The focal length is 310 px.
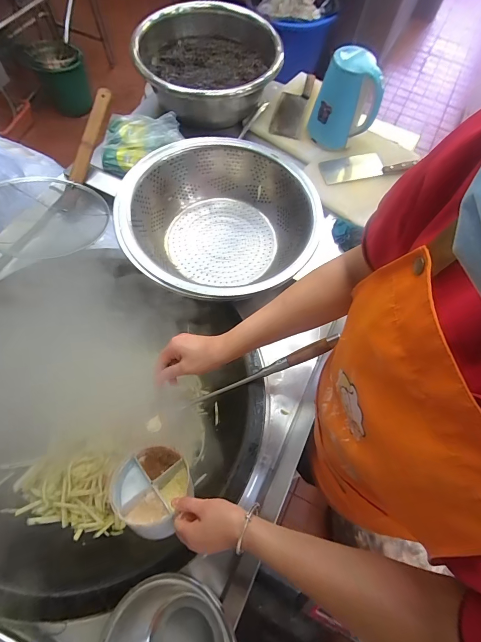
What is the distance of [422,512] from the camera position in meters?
0.254

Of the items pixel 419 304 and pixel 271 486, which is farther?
pixel 271 486

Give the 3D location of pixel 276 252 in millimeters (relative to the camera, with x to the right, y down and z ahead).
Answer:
(94, -178, 806)

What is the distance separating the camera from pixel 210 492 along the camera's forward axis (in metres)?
0.669

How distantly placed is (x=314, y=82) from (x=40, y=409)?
136.2cm

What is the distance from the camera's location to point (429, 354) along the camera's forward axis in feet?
0.777

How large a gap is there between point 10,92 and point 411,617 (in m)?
2.648

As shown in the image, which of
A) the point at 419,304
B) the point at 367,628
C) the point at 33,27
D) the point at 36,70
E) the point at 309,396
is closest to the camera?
the point at 419,304

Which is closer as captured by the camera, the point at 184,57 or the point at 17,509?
the point at 17,509

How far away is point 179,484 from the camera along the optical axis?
22.53 inches

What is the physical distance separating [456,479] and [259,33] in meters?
1.323

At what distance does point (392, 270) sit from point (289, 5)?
7.400 ft

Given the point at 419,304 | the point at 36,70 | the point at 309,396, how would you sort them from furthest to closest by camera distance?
the point at 36,70 > the point at 309,396 > the point at 419,304

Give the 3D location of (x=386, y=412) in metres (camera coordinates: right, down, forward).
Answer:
(0.135, 0.084, 0.287)

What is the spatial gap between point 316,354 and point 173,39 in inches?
45.66

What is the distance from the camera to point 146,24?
97.9 centimetres

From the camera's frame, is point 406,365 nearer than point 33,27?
Yes

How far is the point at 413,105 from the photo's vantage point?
87.41 inches

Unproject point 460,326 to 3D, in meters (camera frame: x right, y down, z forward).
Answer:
(0.165, 0.004, 0.233)

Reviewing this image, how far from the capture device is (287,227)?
815 millimetres

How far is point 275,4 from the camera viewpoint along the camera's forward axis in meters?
1.733

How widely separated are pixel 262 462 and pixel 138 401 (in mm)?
399

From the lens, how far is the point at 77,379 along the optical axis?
0.809m
